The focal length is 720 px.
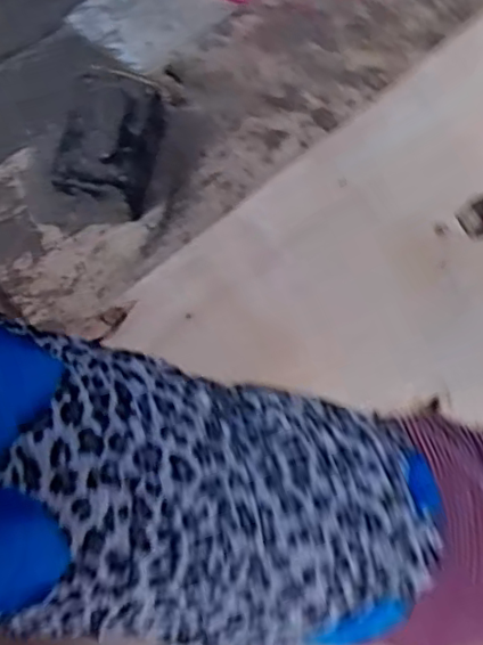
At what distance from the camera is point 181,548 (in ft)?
0.662

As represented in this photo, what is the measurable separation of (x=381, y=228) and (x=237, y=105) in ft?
0.654

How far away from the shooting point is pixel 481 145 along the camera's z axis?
0.637 m

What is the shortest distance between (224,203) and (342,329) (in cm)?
15.9

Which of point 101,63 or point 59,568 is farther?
point 101,63

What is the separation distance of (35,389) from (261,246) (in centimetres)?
45.9

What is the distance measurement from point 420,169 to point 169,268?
24.2 cm

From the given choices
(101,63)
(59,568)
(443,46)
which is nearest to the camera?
(59,568)

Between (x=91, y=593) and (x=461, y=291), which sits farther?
(x=461, y=291)

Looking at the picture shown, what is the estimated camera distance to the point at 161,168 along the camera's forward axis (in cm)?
65.7

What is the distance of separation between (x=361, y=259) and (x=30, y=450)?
18.89 inches

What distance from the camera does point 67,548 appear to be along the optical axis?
0.610ft

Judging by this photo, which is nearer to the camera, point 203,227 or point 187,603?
point 187,603

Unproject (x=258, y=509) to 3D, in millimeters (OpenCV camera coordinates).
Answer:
(5, 55, 215)

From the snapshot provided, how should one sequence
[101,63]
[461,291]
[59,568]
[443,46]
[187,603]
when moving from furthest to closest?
[101,63] > [443,46] > [461,291] > [187,603] > [59,568]

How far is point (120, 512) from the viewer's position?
7.58 inches

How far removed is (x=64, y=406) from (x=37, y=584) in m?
0.045

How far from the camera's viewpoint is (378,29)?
2.323 feet

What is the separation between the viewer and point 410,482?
9.64 inches

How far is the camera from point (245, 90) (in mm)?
717

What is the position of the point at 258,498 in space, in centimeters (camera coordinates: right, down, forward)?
(0.5, 5.3, 21.9)

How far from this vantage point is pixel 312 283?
62.5cm

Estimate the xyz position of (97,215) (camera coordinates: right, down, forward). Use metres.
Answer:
(-0.131, -0.097, 0.653)
